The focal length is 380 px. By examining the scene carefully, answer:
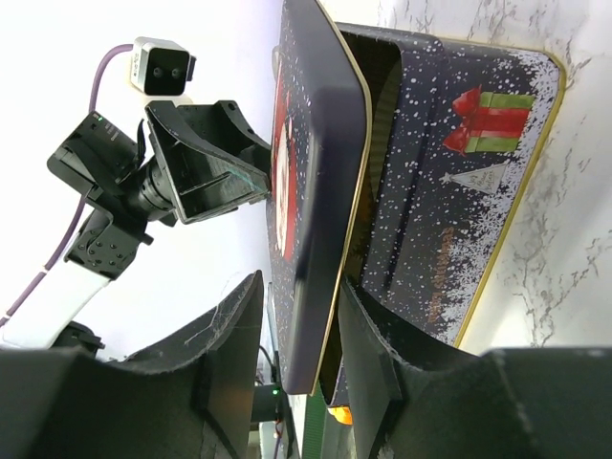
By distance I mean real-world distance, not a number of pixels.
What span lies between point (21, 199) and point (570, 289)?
0.891 m

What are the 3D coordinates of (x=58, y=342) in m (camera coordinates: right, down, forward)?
(-0.341, 0.156, 0.513)

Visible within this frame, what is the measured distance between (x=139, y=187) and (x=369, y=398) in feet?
1.119

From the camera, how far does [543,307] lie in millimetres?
125

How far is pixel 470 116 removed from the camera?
0.114m

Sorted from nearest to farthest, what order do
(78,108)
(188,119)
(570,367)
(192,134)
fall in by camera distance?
1. (570,367)
2. (192,134)
3. (188,119)
4. (78,108)

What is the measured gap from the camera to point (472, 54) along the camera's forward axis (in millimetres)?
111

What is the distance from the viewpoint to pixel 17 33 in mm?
608

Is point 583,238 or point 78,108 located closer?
point 583,238

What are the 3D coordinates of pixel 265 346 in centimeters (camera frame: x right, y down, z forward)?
(-8.8, 26.3, 84.5)

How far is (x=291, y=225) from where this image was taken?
0.496ft

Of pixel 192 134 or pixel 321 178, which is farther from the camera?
pixel 192 134

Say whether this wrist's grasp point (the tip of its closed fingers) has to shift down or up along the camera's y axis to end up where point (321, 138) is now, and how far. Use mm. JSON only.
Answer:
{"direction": "up", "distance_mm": 46}

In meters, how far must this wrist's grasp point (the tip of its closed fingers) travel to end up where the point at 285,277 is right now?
0.025

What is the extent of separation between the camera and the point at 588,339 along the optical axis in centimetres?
10.9

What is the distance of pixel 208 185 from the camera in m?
0.296

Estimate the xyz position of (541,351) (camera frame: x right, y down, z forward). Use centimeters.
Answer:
(2.1, 1.1, 3.3)

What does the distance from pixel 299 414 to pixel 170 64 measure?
18.30 inches

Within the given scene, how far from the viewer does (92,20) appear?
0.618 metres

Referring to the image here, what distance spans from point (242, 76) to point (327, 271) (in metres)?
0.653

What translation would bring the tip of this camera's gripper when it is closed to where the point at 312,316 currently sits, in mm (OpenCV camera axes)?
(5, 13, 0)

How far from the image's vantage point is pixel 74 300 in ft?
1.439

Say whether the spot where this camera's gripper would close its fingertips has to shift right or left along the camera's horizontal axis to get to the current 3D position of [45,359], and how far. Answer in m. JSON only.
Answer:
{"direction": "left", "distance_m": 0.021}

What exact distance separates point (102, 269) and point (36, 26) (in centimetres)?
47.7

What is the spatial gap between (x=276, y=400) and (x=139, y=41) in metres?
0.589

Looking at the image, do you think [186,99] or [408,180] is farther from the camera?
[186,99]

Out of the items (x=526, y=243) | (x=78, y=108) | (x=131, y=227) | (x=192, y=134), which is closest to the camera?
(x=526, y=243)
